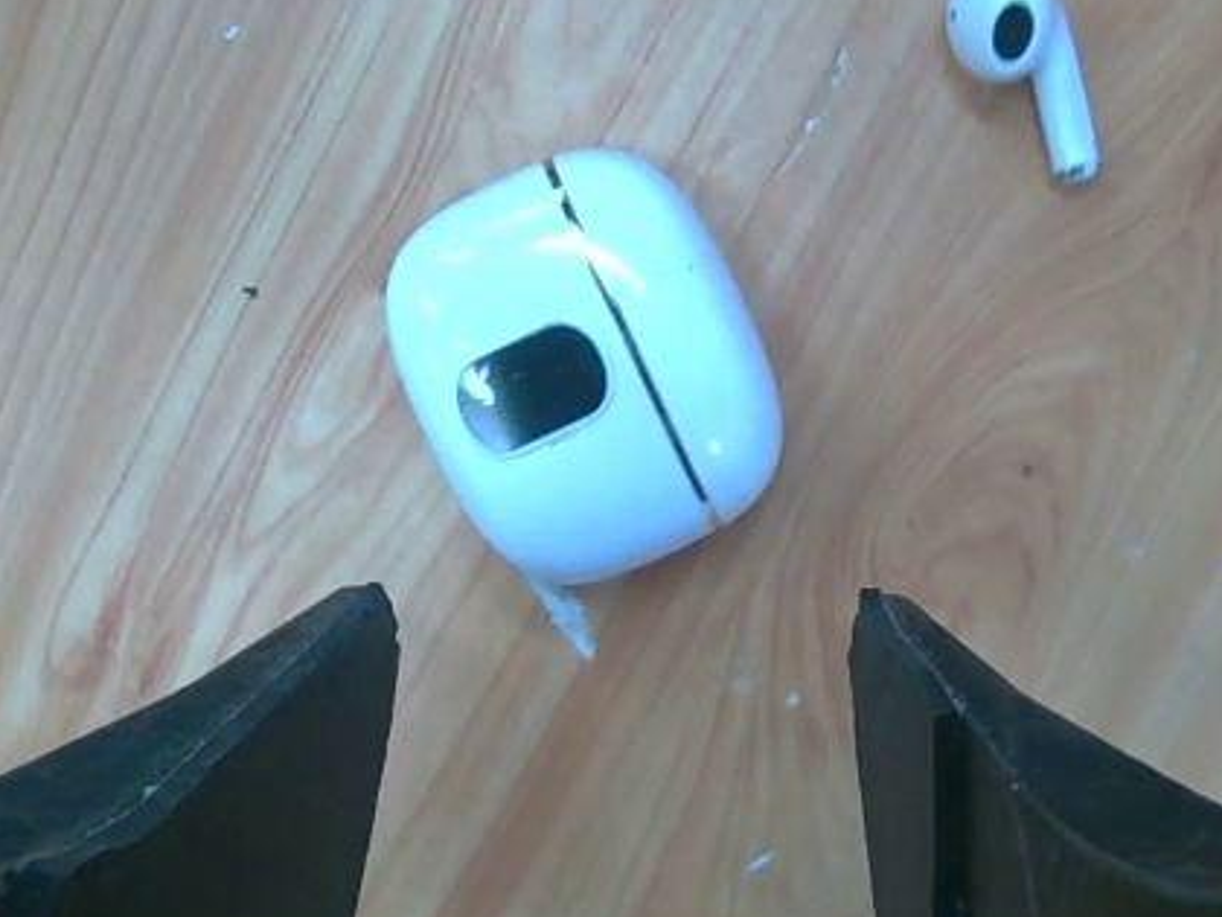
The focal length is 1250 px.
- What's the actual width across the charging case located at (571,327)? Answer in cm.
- 4.4 centimeters
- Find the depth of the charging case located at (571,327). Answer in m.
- 0.155 meters
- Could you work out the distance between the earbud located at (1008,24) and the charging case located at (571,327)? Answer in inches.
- 2.7 inches
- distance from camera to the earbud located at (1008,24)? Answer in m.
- 0.160 meters
